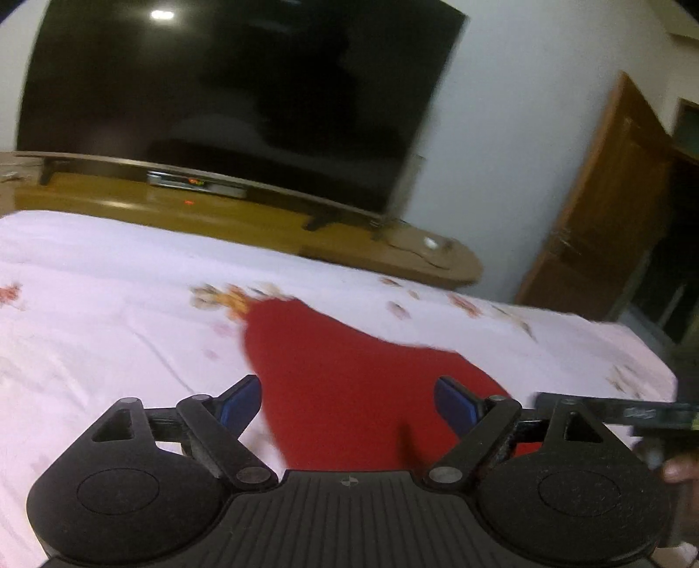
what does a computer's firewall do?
filters network traffic to block unwanted connections
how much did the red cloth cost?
i can't tell its price from a photo.
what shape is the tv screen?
it's a wide, flat rectangle.
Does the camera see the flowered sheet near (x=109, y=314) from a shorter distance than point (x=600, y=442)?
No.
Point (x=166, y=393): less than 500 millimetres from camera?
Yes.
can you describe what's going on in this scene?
a black gripper with blue pads is over a bed, with a red cloth lying on the light sheet in front of it. behind the bed there's a big dark tv on a wooden bench, and a wooden door stands off to the right. part of a hand and another dark device show at the right edge.
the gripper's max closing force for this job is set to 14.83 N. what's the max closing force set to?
14.83 N
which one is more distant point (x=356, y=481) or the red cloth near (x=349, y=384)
The red cloth near (x=349, y=384).
